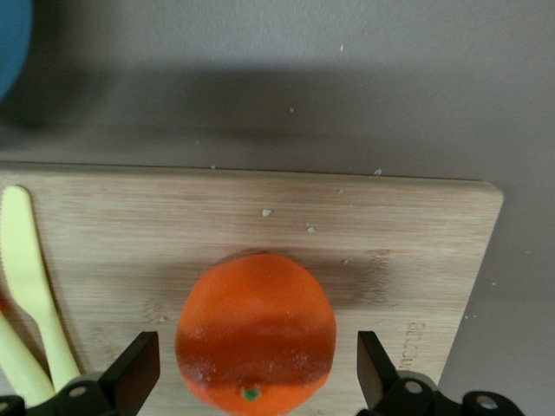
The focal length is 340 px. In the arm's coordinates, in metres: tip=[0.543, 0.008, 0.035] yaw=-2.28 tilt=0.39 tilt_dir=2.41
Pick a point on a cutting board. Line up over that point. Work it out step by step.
Cutting board: pixel (392, 246)
Going straight down, the gripper lands at: (259, 338)
Error right in the image ~ 0.069 m
Error up in the image ~ 0.034 m
Image right, in the arm's axes = (cos(yaw), sin(yaw)) = (cos(-2.28), sin(-2.28)) = (-0.651, -0.759)
Image up, in the arm's axes = (-sin(yaw), cos(yaw)) = (0.759, -0.651)
Move = error right * image right + error up * image up = 0.069 * (-0.651, -0.759) + 0.034 * (0.759, -0.651) = (-0.019, -0.075) m
Target = tip + move = (0.543, 0.008) + (-0.019, -0.075) = (0.524, -0.067) m
Distance to move = sqrt((-0.019)**2 + (-0.075)**2) = 0.077 m
Lined up before the move (within 0.02 m)? 0.077 >= 0.02, so no
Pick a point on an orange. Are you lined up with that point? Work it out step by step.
Orange: pixel (255, 340)
Going straight down, the gripper lands at: (259, 338)
Error right in the image ~ 0.001 m
Error up in the image ~ 0.026 m
Image right, in the arm's axes = (cos(yaw), sin(yaw)) = (cos(-2.28), sin(-2.28)) = (-0.651, -0.759)
Image up, in the arm's axes = (-sin(yaw), cos(yaw)) = (0.759, -0.651)
Move = error right * image right + error up * image up = 0.001 * (-0.651, -0.759) + 0.026 * (0.759, -0.651) = (0.019, -0.018) m
Target = tip + move = (0.543, 0.008) + (0.019, -0.018) = (0.562, -0.010) m
Distance to move = sqrt(0.019**2 + (-0.018)**2) = 0.026 m
Lined up (within 0.02 m)? 0.026 >= 0.02, so no
